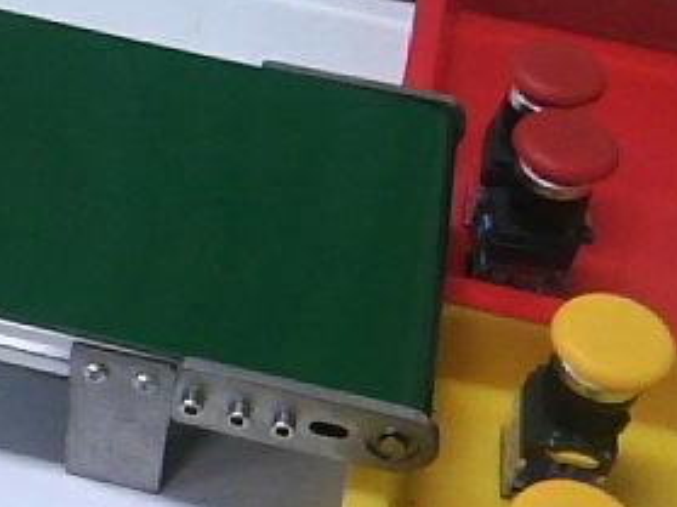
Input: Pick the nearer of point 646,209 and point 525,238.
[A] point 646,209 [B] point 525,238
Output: [B]
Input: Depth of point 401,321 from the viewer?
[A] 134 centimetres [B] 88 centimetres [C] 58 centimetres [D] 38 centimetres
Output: [D]
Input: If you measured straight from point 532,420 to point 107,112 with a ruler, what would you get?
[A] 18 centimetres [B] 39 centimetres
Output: [A]
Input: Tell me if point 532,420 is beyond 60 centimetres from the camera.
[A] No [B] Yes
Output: [A]
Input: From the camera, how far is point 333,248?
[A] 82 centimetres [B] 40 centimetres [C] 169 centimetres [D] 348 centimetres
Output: [B]
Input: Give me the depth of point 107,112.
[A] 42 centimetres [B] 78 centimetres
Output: [A]
